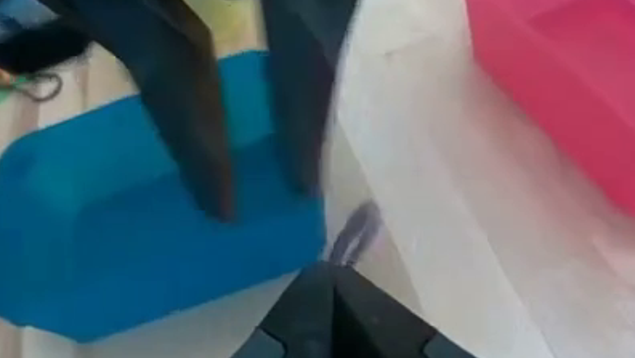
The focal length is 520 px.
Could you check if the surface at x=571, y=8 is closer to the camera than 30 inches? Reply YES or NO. YES.
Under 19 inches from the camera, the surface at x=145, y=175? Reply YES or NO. YES.
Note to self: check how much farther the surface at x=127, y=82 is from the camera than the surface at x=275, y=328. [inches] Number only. 14.3
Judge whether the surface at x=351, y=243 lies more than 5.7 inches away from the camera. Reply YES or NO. YES.
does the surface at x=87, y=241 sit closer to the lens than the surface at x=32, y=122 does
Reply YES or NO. YES.
